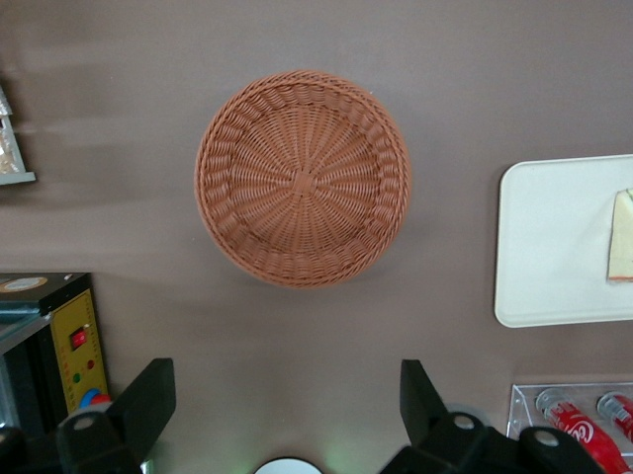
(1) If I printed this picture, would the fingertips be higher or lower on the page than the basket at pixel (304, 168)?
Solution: lower
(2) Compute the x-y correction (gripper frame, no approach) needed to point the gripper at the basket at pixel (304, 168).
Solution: left 7 mm; up 93 mm
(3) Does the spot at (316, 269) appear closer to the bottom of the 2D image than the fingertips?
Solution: no
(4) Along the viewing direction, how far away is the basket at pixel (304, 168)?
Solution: roughly 562 mm
